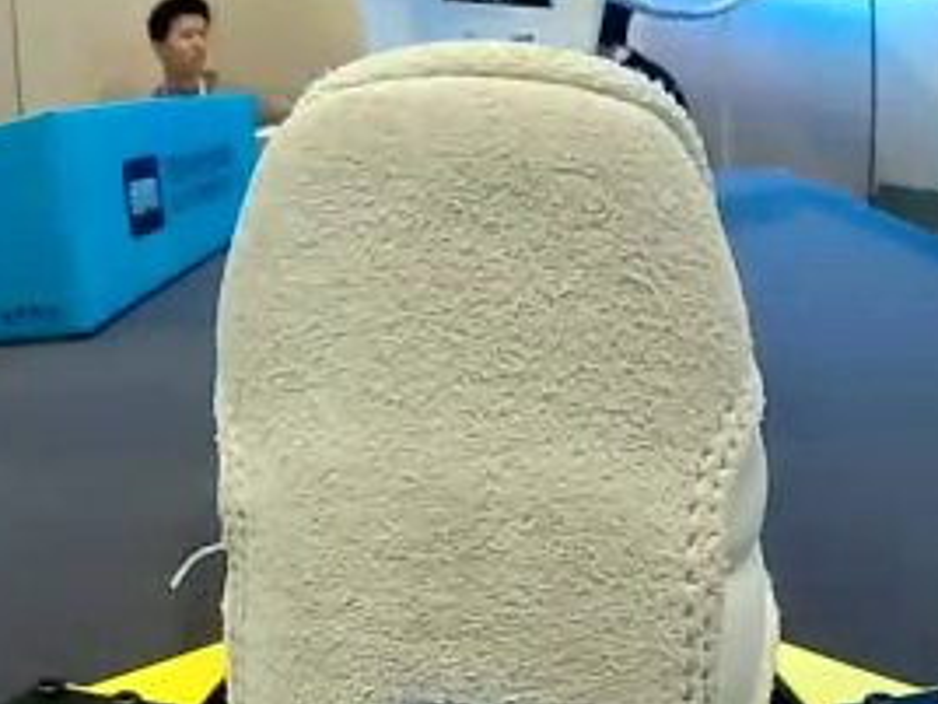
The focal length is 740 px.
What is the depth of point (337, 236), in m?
0.066
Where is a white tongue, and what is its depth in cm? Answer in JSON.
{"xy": [495, 397], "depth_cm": 6.7}
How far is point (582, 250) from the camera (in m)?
0.065
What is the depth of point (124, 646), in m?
0.161
